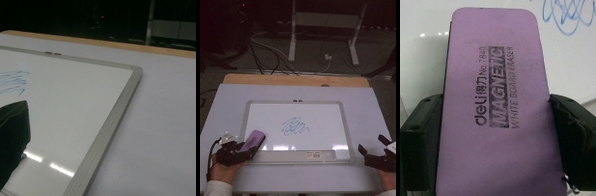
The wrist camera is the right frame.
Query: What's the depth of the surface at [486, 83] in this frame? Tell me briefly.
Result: Somewhere near 9.5 centimeters.
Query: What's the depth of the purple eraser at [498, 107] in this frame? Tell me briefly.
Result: Somewhere near 9.1 centimeters.
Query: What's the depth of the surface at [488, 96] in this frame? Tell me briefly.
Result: Somewhere near 9.2 centimeters.
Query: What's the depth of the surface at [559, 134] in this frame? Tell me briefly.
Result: Somewhere near 8.9 centimeters.
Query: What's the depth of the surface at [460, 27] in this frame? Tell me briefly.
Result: Somewhere near 10.8 centimeters.
